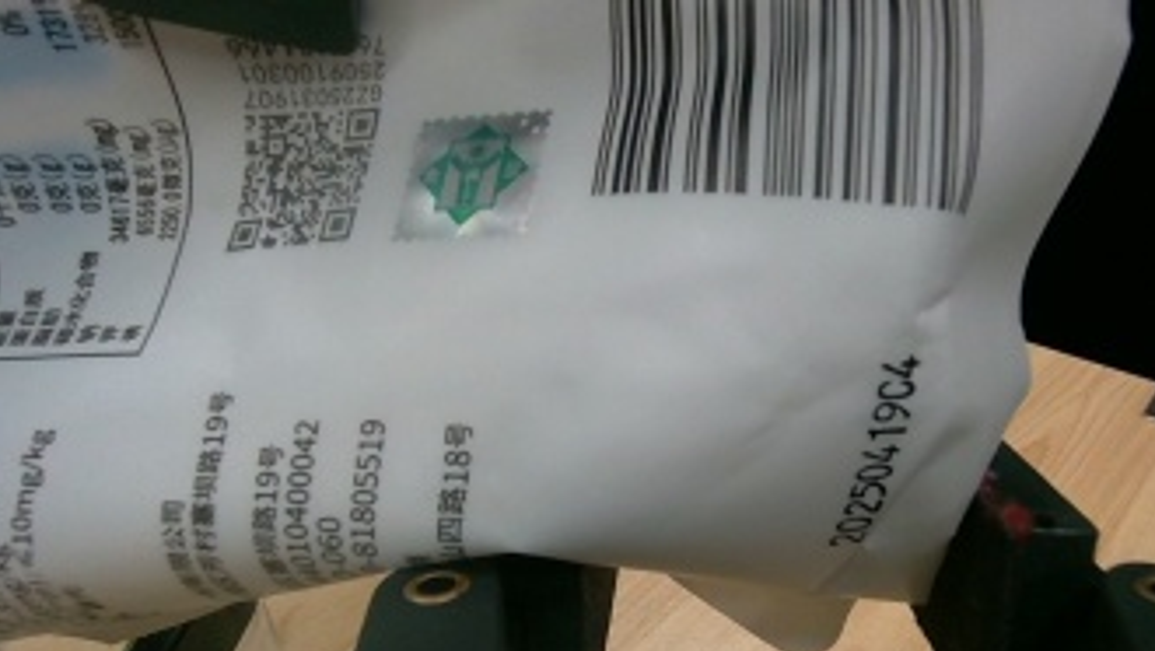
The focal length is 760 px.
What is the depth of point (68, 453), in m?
0.062
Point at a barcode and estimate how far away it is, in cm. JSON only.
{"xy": [782, 96], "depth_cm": 5.8}
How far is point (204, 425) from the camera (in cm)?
6.1
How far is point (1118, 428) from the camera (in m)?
0.313
